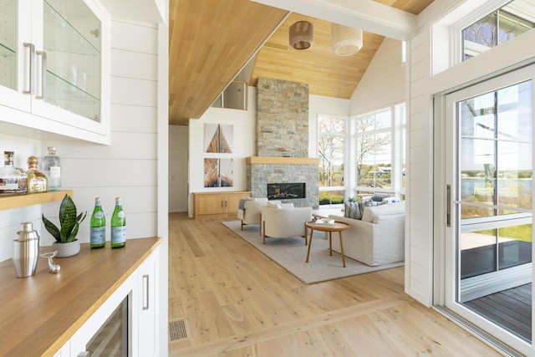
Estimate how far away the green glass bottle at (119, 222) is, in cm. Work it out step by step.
Endpoints: (118, 197), (118, 248)
Physical span ≈ 27.4 cm
Apparent span = 248 - 197 = 51 px
Focal length ≈ 260 px
Depth = focal length * physical span / apparent span = 260 * 27.4 / 51 = 139.7 cm
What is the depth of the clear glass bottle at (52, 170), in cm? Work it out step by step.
Endpoints: (50, 146), (52, 190)
Physical span ≈ 23.3 cm
Apparent span = sqrt((52 - 50)^2 + (190 - 146)^2) = 44 px
Depth = focal length * physical span / apparent span = 260 * 23.3 / 44 = 137.7 cm
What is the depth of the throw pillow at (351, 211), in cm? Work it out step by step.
Endpoints: (352, 201), (352, 218)
Physical span ≈ 25.7 cm
Apparent span = 218 - 201 = 17 px
Depth = focal length * physical span / apparent span = 260 * 25.7 / 17 = 393.1 cm
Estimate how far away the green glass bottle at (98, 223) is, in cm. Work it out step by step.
Endpoints: (97, 197), (97, 248)
Physical span ≈ 27.1 cm
Apparent span = 248 - 197 = 51 px
Depth = focal length * physical span / apparent span = 260 * 27.1 / 51 = 138.2 cm
